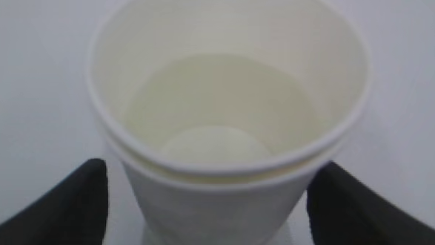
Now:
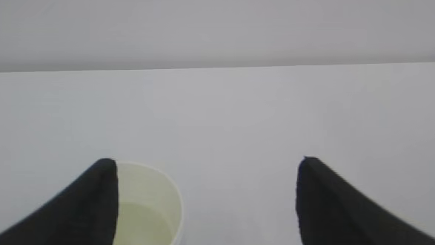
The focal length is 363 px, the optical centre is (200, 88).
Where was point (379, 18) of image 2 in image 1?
out of view
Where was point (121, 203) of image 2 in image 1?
[221, 51]
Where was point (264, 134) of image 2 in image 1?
[411, 11]
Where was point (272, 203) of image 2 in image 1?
[433, 98]
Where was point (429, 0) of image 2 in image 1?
out of view
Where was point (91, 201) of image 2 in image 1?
on the gripper
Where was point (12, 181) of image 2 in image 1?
[67, 35]
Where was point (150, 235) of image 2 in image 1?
[266, 107]
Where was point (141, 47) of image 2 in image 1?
out of view
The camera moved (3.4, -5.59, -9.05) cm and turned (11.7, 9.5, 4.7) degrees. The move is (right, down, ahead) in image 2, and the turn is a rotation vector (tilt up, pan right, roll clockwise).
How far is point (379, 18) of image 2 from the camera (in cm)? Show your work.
In image 1: out of view, so can't triangulate
Estimated depth ≈ 50.8 cm
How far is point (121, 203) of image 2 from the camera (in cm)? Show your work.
In image 1: (221, 51)
Lens distortion: small
Corrected for the turn = (221, 51) rotated by (-11.7, -9.5, -4.7) degrees = (160, 126)
Disparity in y = 126 − 203 = -77 px
Pixels from centre = 126 − 88 = 38 px
Depth = (focal length × move down − pixels from centre × move ahead) / disparity = (363 × (-5.59) − 38 × (-9.05)) / (-77) = (-2029.17 − (-343.9)) / (-77) = -1685.27 / (-77) = 21.9 cm
